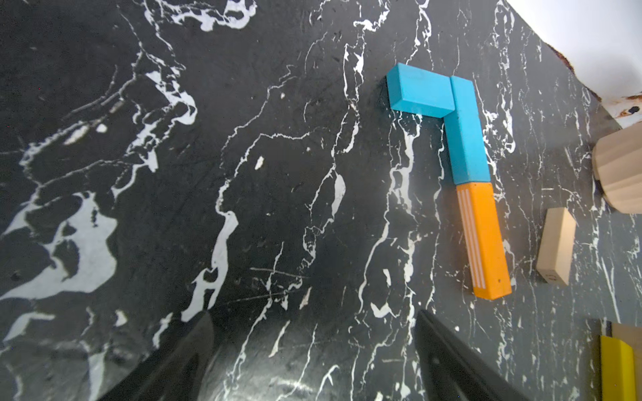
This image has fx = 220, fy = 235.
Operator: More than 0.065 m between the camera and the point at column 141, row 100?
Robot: yes
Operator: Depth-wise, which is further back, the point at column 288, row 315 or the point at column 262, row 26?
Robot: the point at column 262, row 26
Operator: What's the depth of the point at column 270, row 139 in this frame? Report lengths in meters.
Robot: 0.139 m
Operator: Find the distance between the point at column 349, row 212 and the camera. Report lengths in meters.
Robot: 0.152 m
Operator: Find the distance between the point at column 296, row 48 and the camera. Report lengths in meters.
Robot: 0.158 m
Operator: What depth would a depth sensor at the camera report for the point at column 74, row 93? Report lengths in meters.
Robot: 0.105 m
